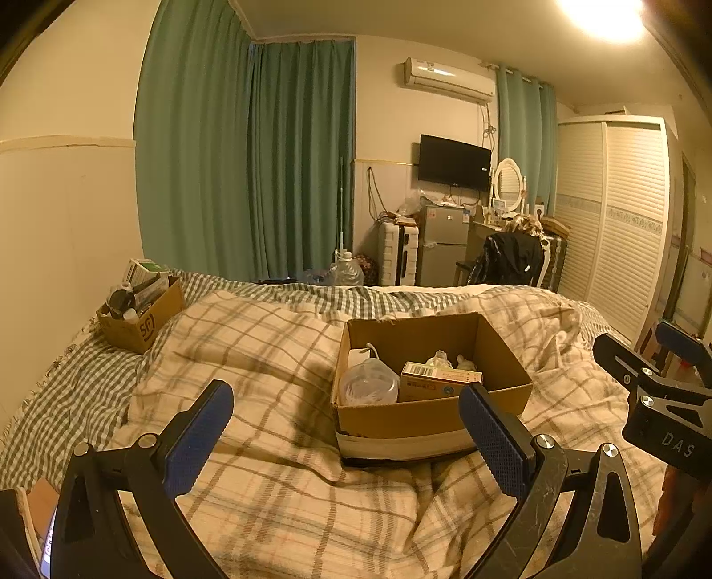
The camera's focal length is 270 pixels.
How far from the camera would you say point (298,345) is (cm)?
44.0 centimeters

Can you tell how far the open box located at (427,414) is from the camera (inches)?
9.4 inches

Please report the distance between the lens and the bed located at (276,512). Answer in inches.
6.5 inches

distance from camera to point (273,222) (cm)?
234.9 centimeters

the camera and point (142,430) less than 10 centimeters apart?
No

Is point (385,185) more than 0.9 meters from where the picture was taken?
Yes

